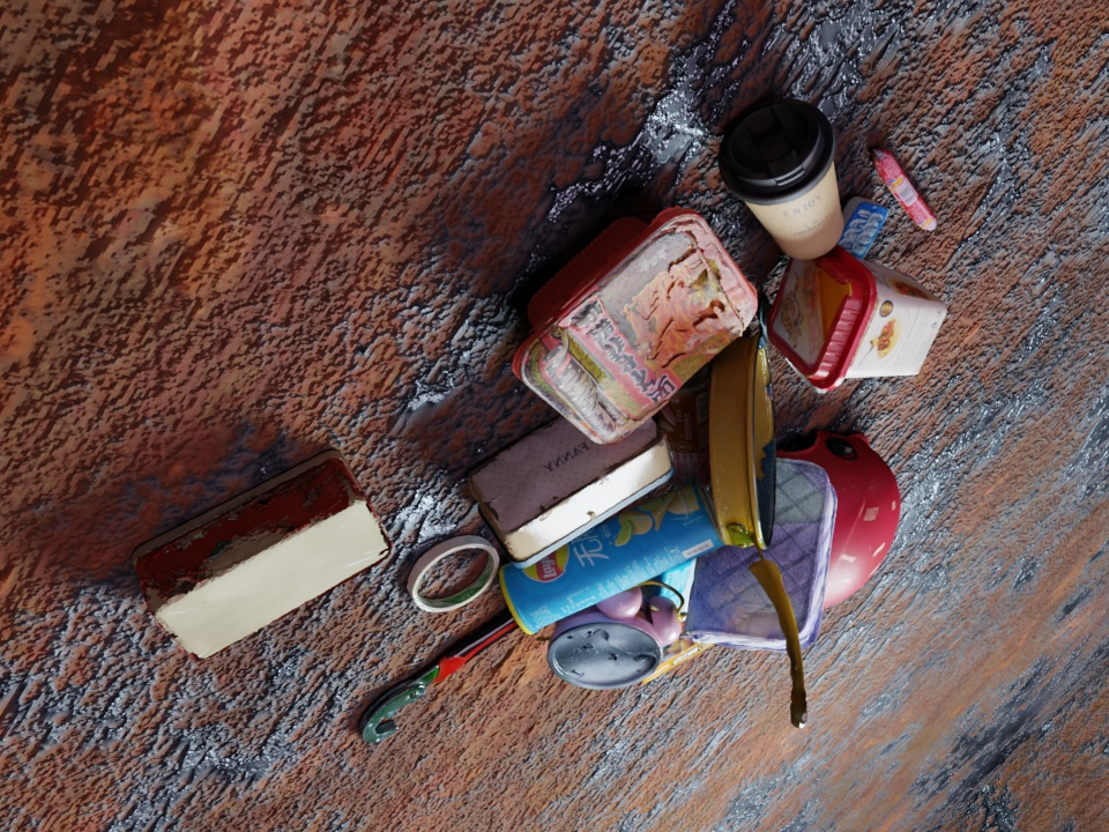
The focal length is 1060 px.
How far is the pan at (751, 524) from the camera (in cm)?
93.2
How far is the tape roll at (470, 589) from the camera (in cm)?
98.0
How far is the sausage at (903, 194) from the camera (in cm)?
100.1
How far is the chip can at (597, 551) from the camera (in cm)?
100.8
